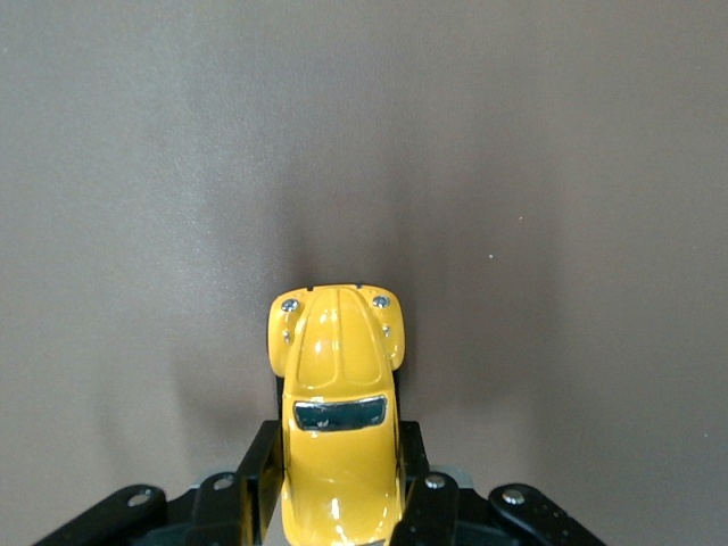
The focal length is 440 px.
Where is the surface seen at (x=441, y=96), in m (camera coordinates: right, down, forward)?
(0.028, -0.068, 0.164)

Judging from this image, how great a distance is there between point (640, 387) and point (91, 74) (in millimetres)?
246

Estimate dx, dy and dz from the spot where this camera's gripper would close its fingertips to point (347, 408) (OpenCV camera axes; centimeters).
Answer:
(0.4, -2.2, -2.8)

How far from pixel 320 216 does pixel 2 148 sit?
11.0 cm

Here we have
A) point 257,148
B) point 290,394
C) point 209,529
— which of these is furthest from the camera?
point 257,148

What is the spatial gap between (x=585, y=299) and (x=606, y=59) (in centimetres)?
9.5

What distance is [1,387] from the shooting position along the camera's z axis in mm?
158

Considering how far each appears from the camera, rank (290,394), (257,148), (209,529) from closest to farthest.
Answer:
(209,529) < (290,394) < (257,148)

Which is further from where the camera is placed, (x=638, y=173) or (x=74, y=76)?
(x=638, y=173)

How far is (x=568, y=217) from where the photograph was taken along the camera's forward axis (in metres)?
0.176

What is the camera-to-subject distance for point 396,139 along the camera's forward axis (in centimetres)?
16.4

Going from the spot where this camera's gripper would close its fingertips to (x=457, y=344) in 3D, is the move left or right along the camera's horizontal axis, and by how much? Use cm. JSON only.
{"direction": "right", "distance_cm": 4.6}

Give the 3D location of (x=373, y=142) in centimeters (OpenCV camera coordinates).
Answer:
(0.2, -5.0, 16.4)

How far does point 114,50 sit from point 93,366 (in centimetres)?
11.2

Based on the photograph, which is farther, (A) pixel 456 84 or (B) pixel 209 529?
(A) pixel 456 84

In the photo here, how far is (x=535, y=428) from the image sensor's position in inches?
7.30

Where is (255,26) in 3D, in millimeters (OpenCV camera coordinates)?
(-40, -88, 154)

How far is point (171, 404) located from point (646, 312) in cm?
19.6

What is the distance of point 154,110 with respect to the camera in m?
0.153

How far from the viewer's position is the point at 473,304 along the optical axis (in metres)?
0.176

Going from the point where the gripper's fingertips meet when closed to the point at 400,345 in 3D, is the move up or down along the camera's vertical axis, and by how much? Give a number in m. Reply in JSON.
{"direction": "up", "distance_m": 0.039}

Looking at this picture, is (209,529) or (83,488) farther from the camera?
(83,488)

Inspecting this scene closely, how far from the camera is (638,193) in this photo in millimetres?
178

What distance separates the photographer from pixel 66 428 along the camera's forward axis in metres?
0.163

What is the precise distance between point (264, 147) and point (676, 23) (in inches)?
6.58

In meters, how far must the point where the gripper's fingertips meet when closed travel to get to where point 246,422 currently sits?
0.038

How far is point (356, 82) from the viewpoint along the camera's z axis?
0.526 feet
